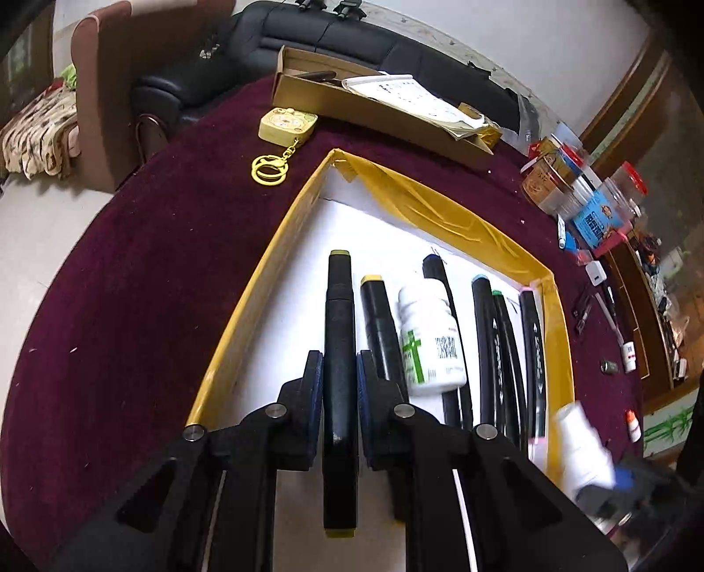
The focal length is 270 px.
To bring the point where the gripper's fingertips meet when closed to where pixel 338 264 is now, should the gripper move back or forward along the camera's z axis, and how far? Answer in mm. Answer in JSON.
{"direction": "forward", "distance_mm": 25}

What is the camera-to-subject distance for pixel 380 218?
193 millimetres

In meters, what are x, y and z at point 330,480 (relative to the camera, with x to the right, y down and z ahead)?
(-0.003, 0.073, 0.086)

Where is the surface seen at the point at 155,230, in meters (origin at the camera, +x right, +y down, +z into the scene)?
(-0.112, -0.036, 0.136)

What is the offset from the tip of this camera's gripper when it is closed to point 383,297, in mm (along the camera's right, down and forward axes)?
(25, -31, 19)

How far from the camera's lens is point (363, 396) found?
0.311 ft

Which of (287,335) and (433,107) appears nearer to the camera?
(287,335)

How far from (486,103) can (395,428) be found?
159.7 cm

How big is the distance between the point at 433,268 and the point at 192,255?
0.152m

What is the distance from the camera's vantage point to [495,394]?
0.469 feet

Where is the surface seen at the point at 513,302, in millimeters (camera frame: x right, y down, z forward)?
(156, 11, 206)

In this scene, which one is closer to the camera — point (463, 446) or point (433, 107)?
point (463, 446)

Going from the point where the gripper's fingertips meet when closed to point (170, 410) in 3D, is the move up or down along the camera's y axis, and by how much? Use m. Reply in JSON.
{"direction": "down", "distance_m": 0.020}

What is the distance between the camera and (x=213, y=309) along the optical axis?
12.9 centimetres

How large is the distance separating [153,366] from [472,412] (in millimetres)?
181

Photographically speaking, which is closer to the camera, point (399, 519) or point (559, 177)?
point (399, 519)

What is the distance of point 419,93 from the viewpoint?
0.322 metres

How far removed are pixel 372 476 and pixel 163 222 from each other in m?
0.184

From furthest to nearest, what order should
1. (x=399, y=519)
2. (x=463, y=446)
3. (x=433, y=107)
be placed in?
(x=433, y=107) → (x=399, y=519) → (x=463, y=446)

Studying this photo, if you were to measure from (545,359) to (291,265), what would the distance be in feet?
0.704

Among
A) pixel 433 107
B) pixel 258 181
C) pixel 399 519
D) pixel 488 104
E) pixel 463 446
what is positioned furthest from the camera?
pixel 488 104

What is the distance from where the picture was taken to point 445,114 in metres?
0.282

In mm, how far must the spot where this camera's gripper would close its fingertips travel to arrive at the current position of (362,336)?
21

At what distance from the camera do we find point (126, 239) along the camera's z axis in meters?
0.125

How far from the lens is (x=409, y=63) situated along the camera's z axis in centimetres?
92.5

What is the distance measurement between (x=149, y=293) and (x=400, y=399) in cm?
13.0

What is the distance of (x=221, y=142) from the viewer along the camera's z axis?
19.1cm
